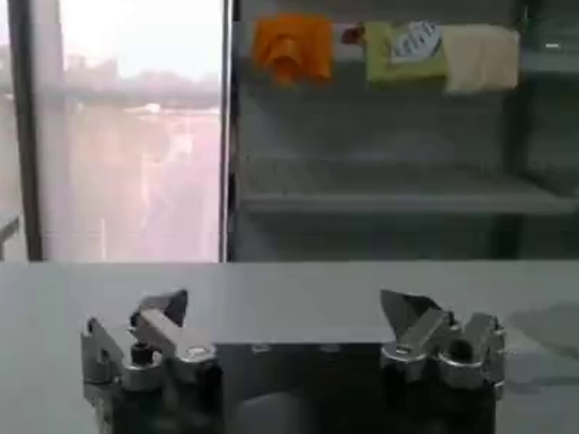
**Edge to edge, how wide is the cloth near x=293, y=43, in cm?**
18.4 centimetres

